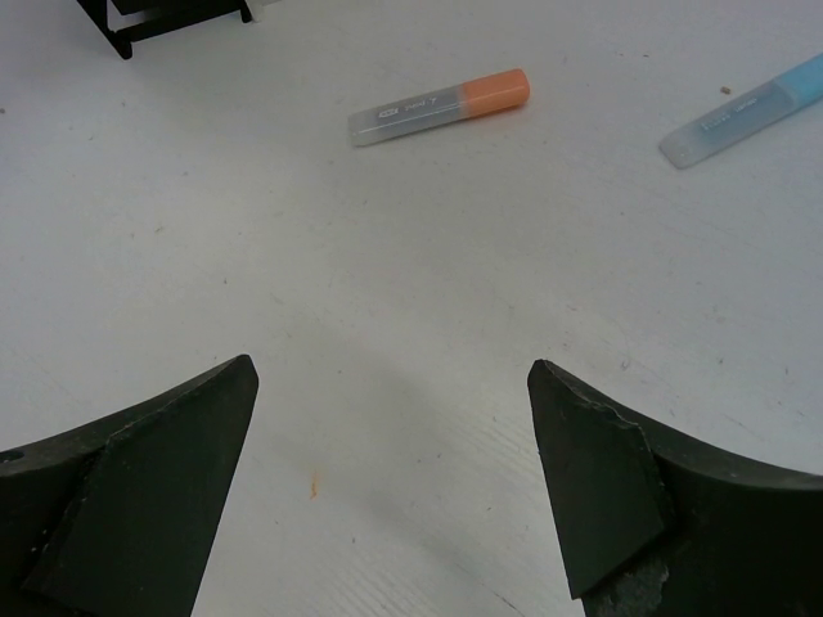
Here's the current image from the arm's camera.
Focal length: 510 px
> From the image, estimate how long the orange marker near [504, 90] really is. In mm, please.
117
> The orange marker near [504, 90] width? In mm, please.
21
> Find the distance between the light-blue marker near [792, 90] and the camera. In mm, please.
292
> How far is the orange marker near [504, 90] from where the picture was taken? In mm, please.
318
